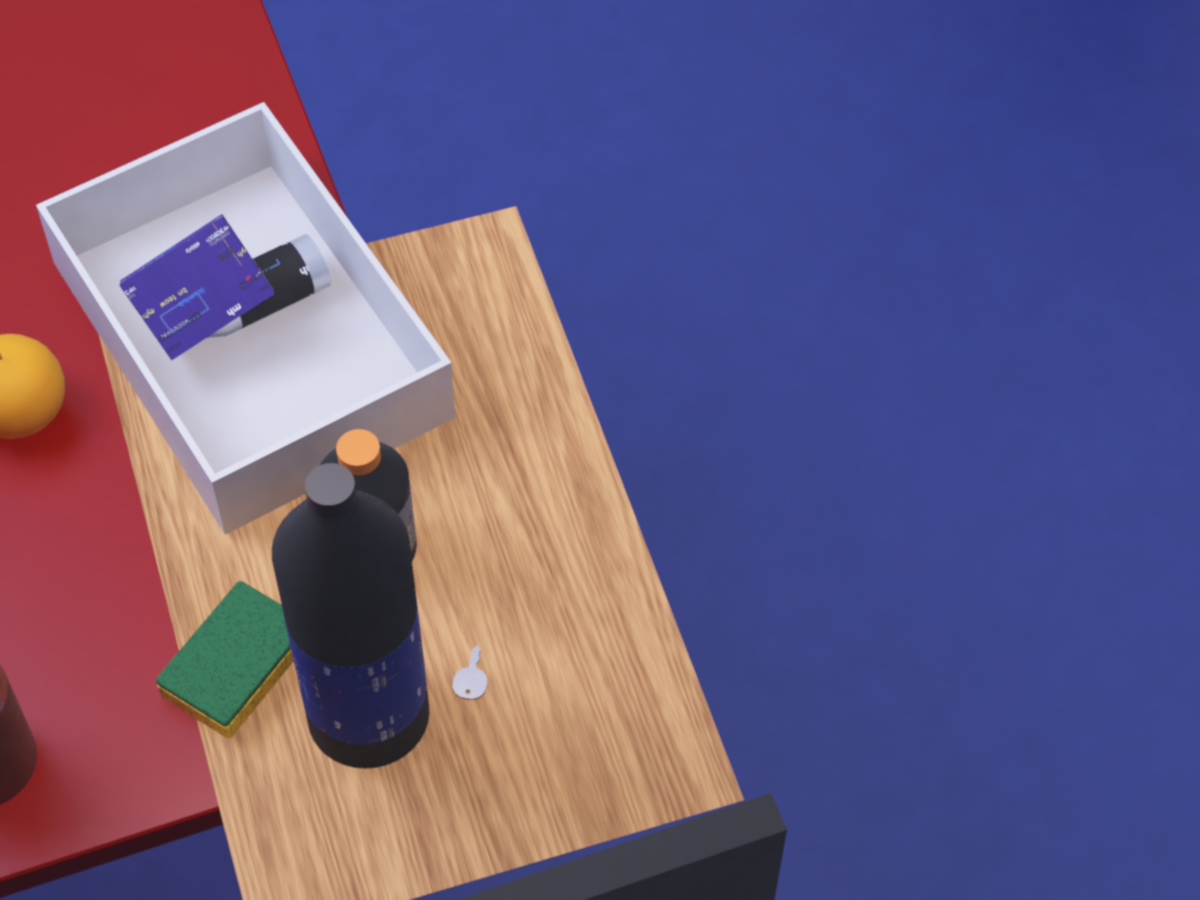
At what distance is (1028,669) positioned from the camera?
268.1 centimetres

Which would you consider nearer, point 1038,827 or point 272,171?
point 272,171

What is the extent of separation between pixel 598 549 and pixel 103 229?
0.491 meters

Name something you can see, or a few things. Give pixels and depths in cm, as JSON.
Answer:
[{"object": "sponge", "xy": [229, 661], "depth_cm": 169.3}, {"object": "bottle", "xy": [352, 621], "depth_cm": 149.6}]

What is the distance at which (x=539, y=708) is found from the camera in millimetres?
1704

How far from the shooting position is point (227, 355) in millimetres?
1864

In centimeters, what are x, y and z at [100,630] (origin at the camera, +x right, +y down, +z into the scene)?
(-36.6, 13.2, 173.6)

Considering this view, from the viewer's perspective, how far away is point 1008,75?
3.160 meters

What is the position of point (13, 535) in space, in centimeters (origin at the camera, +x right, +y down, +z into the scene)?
(-44.0, 6.4, 177.8)

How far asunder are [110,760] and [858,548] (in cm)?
126.9

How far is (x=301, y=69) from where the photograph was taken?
3.158 m

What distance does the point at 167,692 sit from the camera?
1.688 metres

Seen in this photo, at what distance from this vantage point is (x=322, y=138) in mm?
3094

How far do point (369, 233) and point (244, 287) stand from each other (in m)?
1.210

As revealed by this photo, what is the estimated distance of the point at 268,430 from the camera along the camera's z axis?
5.994 ft

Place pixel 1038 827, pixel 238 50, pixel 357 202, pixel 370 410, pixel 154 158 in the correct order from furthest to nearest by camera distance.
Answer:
pixel 357 202 > pixel 1038 827 > pixel 238 50 > pixel 154 158 > pixel 370 410

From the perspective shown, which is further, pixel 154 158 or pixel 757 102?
pixel 757 102

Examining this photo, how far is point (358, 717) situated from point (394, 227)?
1.485 meters
